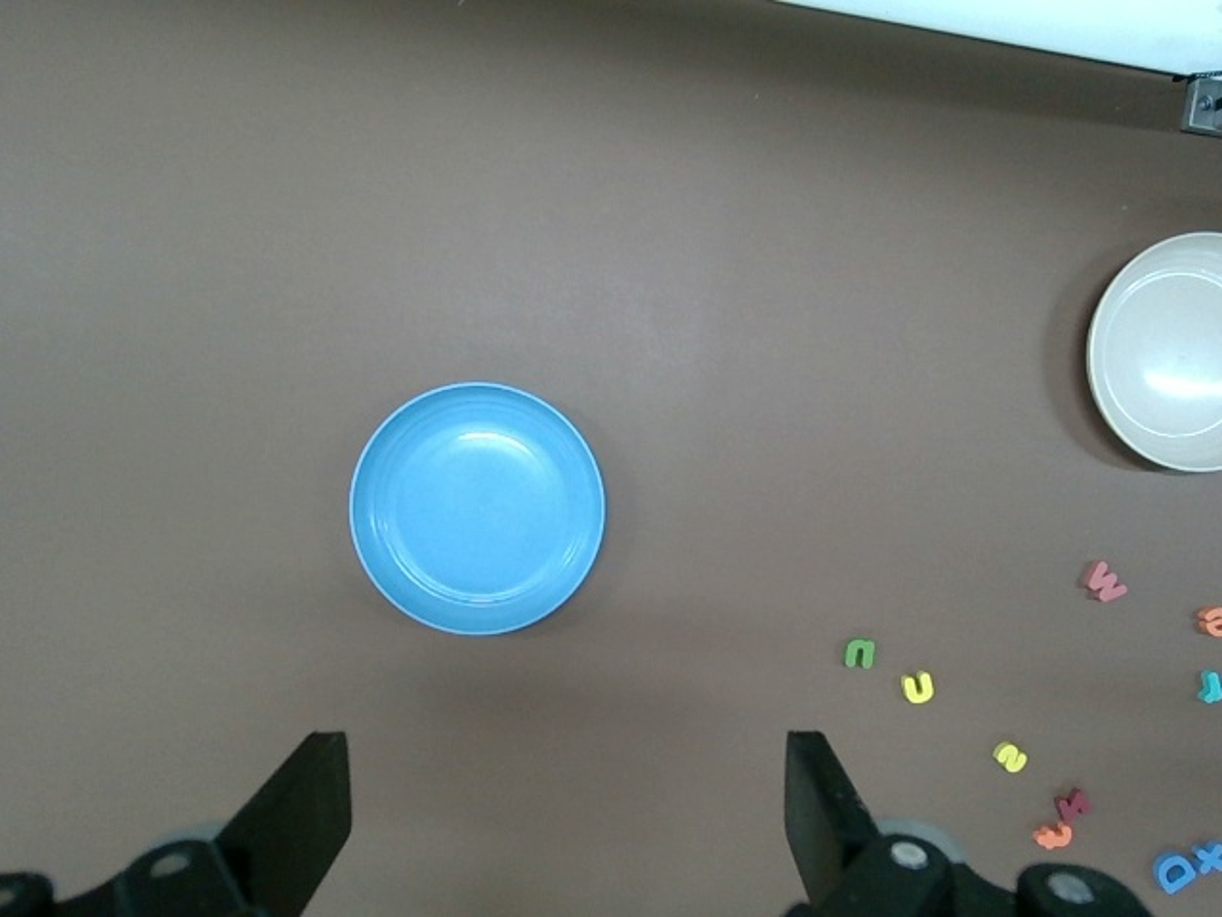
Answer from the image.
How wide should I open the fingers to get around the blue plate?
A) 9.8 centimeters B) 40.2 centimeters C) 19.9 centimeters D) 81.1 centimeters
C
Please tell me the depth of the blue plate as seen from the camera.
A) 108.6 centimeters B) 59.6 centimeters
B
